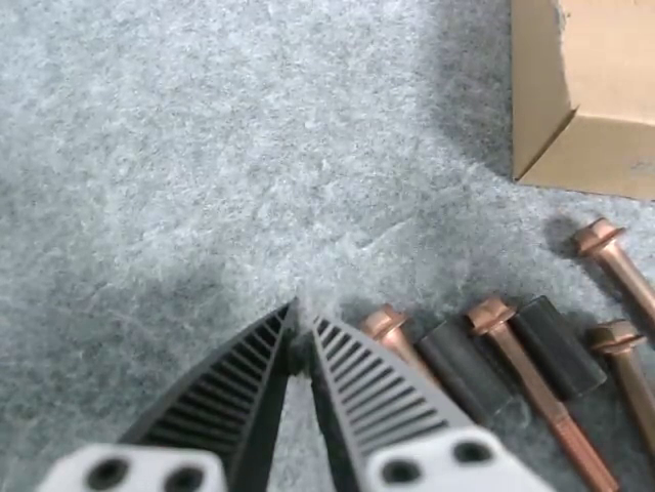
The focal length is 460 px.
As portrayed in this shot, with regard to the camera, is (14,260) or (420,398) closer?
(420,398)

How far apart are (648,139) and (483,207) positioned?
0.059m

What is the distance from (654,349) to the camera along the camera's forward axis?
169 mm

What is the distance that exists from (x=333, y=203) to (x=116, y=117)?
4.04 inches

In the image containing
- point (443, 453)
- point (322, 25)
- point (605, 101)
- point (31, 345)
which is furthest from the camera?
point (322, 25)

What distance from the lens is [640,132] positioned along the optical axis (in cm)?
15.0

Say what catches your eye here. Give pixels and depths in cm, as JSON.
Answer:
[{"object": "cardboard box", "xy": [573, 123], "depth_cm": 15.0}]

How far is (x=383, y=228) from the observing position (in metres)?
0.185

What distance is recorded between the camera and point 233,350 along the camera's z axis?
0.108 metres

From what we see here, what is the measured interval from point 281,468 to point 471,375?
7.0cm

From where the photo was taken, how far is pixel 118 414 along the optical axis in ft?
0.526

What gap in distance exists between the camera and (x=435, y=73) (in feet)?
0.694

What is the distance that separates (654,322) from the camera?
0.548ft

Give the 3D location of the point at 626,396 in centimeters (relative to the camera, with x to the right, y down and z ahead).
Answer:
(10.4, 5.2, 16.0)

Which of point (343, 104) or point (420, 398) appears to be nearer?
point (420, 398)

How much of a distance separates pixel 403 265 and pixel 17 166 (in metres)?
0.165

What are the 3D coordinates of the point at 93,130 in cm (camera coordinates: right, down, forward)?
(-10.1, -5.0, 20.0)

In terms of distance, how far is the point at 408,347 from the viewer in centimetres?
15.8
